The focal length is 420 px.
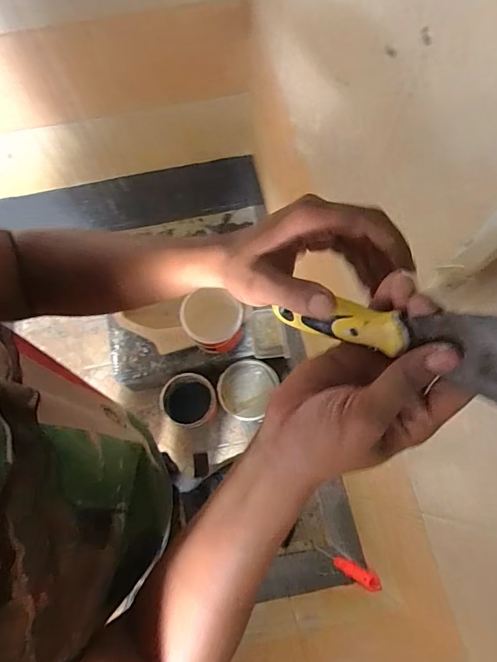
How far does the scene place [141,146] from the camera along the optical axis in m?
1.30

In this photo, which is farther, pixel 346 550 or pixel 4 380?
pixel 346 550

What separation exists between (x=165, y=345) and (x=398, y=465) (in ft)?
3.33

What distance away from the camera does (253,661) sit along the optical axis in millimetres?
704

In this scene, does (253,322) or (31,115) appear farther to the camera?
(253,322)

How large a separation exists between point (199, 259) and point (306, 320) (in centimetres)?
11.3

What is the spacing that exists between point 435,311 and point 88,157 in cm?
133.9

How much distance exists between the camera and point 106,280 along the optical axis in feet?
1.40

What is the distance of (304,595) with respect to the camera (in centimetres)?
101.9

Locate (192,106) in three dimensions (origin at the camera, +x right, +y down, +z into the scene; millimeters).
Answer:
(-160, -641, 1208)

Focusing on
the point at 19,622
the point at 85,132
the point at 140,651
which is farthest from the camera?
the point at 85,132

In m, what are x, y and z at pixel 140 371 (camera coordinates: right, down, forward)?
(-0.394, 0.147, 1.545)

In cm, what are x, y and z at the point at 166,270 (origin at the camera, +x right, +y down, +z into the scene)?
(-7.4, -5.5, 38.2)

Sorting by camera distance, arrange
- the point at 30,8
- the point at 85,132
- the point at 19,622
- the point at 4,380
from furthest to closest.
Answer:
the point at 85,132
the point at 30,8
the point at 4,380
the point at 19,622

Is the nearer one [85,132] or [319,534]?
[85,132]

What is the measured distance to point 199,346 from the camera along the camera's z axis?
1.52 metres

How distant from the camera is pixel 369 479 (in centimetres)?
81.3

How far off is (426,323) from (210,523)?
213 millimetres

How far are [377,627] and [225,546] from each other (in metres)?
0.60

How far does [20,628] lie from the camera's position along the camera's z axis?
0.23m

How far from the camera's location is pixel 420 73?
14.74 inches

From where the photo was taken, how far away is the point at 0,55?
3.229 feet

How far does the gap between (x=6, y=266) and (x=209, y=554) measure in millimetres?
336
